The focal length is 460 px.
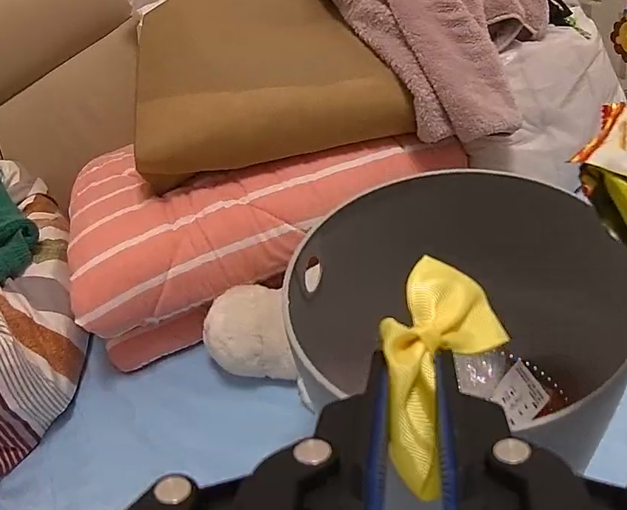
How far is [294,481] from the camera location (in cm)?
7.2

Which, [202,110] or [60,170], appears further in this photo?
[60,170]

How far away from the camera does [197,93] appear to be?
555mm

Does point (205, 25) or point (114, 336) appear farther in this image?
point (205, 25)

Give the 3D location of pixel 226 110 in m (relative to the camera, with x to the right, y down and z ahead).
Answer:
(-0.114, -0.178, 0.545)

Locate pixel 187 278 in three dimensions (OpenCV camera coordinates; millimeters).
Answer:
(-159, 29, 557)

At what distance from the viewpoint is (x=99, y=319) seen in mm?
526

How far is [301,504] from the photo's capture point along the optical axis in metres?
0.070

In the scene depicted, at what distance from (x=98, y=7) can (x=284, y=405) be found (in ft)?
2.724

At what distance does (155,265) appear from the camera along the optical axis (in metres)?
0.543

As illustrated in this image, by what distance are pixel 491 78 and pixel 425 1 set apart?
0.146 m

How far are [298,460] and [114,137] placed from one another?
37.21 inches

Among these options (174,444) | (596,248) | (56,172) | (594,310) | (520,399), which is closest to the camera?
(596,248)

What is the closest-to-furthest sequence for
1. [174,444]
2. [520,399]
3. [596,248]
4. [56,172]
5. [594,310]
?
[596,248], [594,310], [520,399], [174,444], [56,172]

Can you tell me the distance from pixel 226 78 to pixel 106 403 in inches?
18.97

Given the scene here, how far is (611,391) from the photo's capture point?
0.172 m

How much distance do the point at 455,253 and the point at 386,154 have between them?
273 millimetres

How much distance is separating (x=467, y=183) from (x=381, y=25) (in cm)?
37.4

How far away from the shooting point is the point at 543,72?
0.610m

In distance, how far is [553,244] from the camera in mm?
318

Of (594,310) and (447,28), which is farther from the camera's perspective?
(447,28)

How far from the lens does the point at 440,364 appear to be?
10.8cm

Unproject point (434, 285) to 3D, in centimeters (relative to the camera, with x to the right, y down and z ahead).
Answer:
(3.5, 0.9, 12.9)
